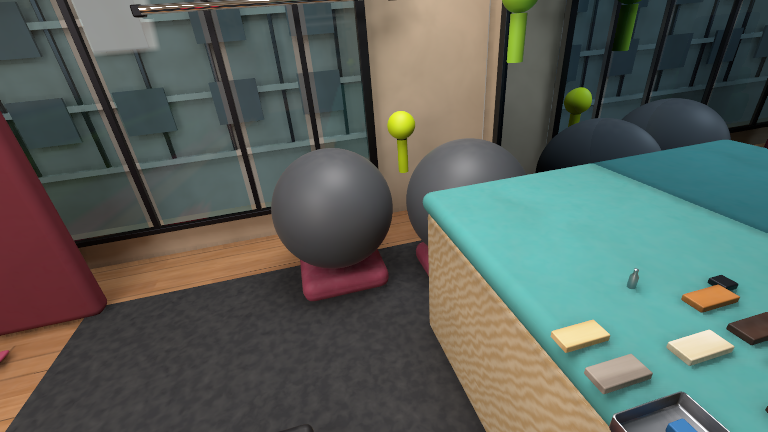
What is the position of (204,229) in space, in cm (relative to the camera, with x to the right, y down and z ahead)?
(-136.0, 10.2, 269.0)

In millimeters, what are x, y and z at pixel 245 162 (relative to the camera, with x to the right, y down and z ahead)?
(-962, -371, 2465)

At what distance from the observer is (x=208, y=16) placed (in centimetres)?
205.5

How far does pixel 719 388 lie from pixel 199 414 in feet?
5.65

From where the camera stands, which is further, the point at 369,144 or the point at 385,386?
the point at 369,144

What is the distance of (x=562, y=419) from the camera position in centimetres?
84.3

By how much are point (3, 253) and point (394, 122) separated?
2.20 meters

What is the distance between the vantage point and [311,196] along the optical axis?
174.5 cm

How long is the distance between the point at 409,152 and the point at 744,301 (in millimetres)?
2224

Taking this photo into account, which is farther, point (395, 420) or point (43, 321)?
point (43, 321)

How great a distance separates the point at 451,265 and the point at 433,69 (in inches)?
69.59

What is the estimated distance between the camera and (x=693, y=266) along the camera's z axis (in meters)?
0.96

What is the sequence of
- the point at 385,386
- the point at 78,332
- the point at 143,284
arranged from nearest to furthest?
the point at 385,386, the point at 78,332, the point at 143,284

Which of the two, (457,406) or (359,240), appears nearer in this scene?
(457,406)

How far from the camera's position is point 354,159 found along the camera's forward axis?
1895 millimetres

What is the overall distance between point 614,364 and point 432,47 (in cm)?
237.4

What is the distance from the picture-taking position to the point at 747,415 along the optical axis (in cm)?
60.8

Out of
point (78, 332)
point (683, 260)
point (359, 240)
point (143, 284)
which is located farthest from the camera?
point (143, 284)

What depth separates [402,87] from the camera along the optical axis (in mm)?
2605

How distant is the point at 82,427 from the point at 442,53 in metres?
2.88

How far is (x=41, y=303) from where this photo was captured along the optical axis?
78.40 inches

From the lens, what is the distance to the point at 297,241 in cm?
182.1

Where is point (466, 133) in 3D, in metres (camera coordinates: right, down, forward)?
(0.674, -0.674, 2.899)
